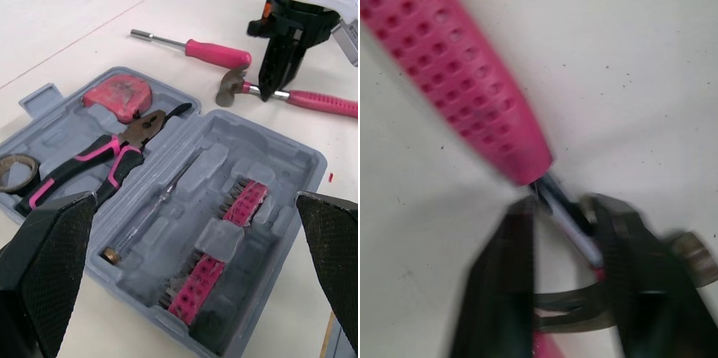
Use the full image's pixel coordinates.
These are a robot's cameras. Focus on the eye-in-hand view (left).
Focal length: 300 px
teleop here, will the pink tape measure near <117, 95> fit between the pads at 1.1 inches open? Reply YES or NO. NO
Kindly provide the distance between the tape roll near <12, 171> and the pink-handled pliers near <101, 160>. In inches, please. 3.0 inches
Need the farther of the pink-handled pliers near <101, 160> and the pink tape measure near <117, 95> from the camera. the pink tape measure
